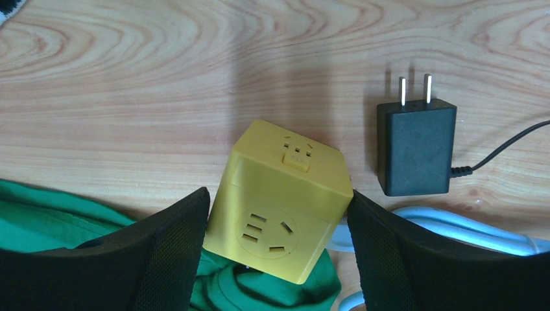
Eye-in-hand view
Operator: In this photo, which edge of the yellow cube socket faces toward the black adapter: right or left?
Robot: right
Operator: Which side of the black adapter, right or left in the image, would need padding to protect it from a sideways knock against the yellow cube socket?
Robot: left
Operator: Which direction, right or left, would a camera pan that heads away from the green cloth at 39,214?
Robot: right
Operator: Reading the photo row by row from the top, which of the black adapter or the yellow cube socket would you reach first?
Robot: the black adapter
